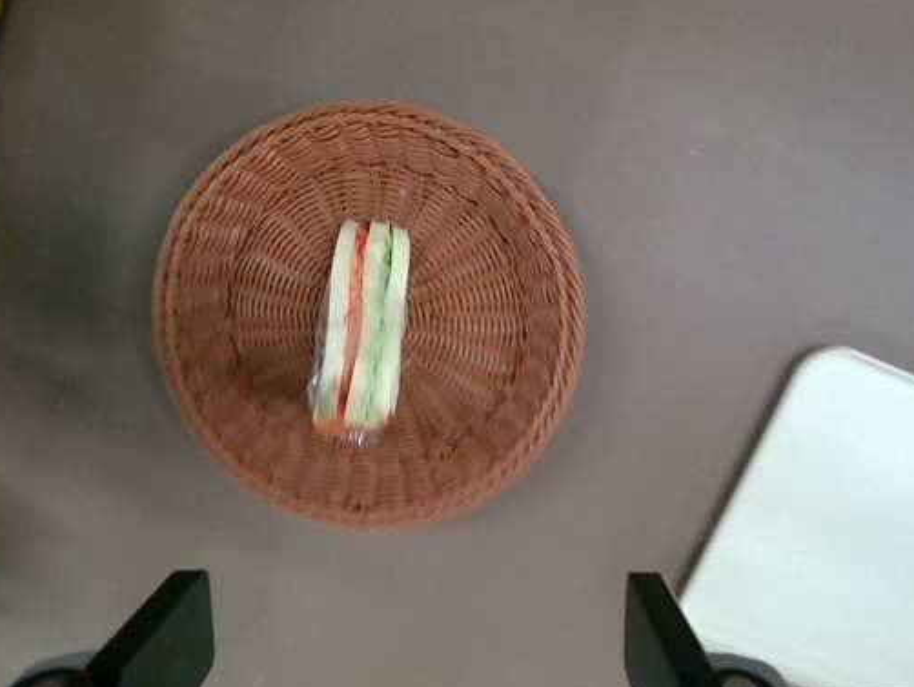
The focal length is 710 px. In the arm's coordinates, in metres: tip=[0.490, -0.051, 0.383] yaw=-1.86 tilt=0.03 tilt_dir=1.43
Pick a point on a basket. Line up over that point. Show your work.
Basket: pixel (472, 310)
Spot straight below the gripper: (469, 343)
Gap right in the picture ≈ 0.002 m
Gap up in the picture ≈ 0.024 m
Picture right, in the arm's axes = (cos(yaw), sin(yaw)) = (cos(-1.86), sin(-1.86)) = (-0.285, -0.958)
Picture up, in the arm's axes = (-sin(yaw), cos(yaw)) = (0.958, -0.285)
Move = gap right · picture right + gap up · picture up = 0.002 · (-0.285, -0.958) + 0.024 · (0.958, -0.285) = (0.022, -0.009) m
New position = tip + move = (0.490, -0.051) + (0.022, -0.009) = (0.512, -0.060) m
Length of the move = √(0.022² + (-0.009)²) = 0.024 m
Lined up to begin with (within 0.02 m)? 0.024 ≥ 0.02, so no
